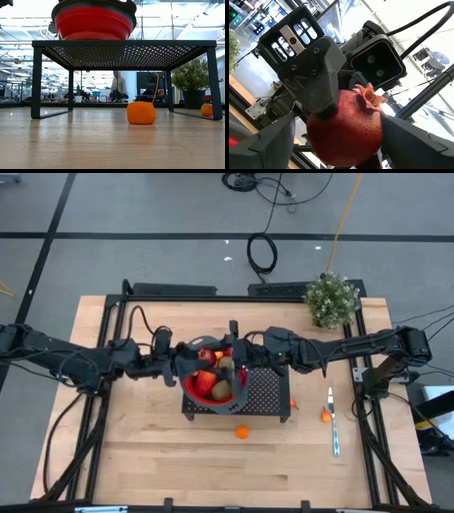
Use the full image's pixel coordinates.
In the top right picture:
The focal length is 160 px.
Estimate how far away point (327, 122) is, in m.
0.086
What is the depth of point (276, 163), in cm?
7.4
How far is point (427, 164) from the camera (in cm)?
6.3
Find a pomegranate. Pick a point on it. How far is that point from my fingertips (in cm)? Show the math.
Where the fingertips would meet: at (336, 118), depth ~ 11.0 cm
Pomegranate: at (345, 128), depth ~ 8.4 cm
Forward = object depth - fingertip depth = 8.4 - 11.0 = -2.6 cm
Right of the fingertips ~ 0.2 cm
Down from the fingertips ~ 0.1 cm
Distance = sqrt(forward**2 + right**2 + down**2) = sqrt((-2.6)**2 + 0.2**2 + 0.1**2) = 2.6 cm
